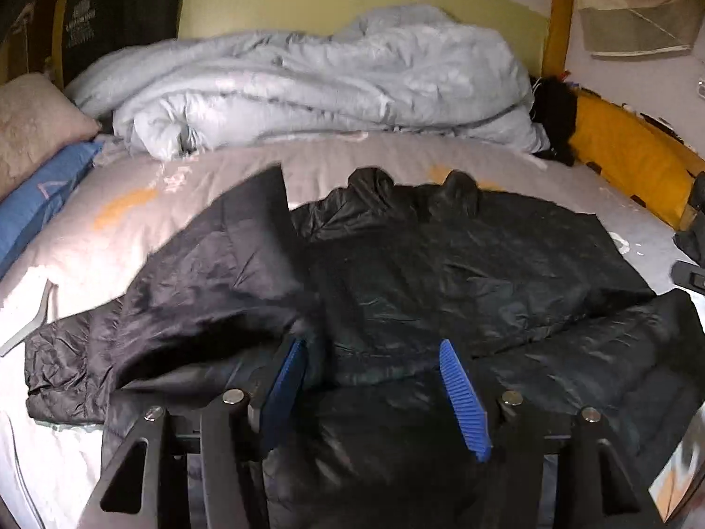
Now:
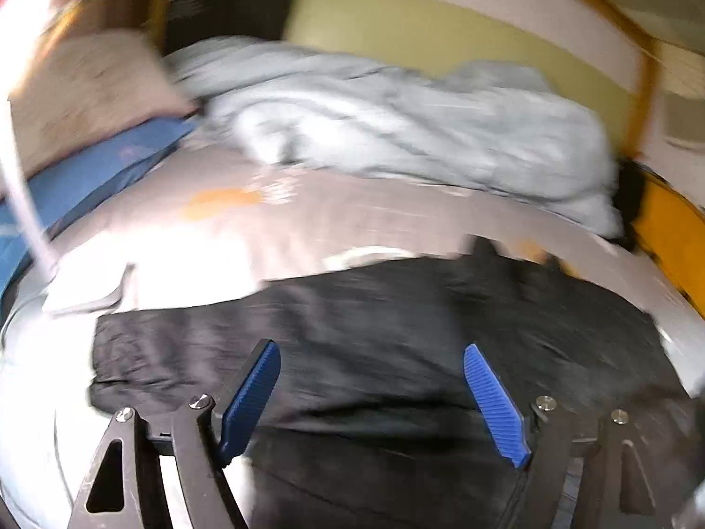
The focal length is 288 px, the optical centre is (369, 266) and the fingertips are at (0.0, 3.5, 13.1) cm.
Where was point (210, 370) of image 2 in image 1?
[100, 361]
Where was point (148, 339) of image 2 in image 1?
[60, 344]
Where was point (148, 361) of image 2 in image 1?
[61, 364]
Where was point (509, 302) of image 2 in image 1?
[407, 228]
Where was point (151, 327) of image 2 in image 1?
[61, 333]
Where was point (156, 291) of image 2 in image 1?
[71, 302]
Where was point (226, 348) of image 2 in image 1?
[113, 338]
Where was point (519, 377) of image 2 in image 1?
[427, 308]
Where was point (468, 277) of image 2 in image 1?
[353, 210]
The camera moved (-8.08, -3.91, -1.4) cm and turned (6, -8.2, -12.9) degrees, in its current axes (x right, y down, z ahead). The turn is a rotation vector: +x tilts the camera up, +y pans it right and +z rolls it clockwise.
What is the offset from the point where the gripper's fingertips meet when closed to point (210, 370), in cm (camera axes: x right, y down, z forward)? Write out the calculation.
Same point in image 1: (100, 361)
Lens distortion: too large to triangulate
Depth by eye ≈ 17.5 cm
Right of the camera ≈ -11.5 cm
Down from the camera ≈ 7.4 cm
From the fingertips = (right, down, depth) - fingertips = (-11.5, 7.4, 17.5) - (0.0, 3.5, 13.1) = (-11.5, 3.9, 4.4) cm
Would the fingertips close on that exact spot? no
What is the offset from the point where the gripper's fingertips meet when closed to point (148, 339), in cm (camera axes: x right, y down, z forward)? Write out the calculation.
Same point in image 1: (60, 344)
Lens distortion: too large to triangulate
Depth by eye ≈ 19.1 cm
Right of the camera ≈ -19.3 cm
Down from the camera ≈ 6.4 cm
From the fingertips = (right, down, depth) - fingertips = (-19.3, 6.4, 19.1) - (0.0, 3.5, 13.1) = (-19.3, 2.9, 6.0) cm
Would the fingertips close on that exact spot? no
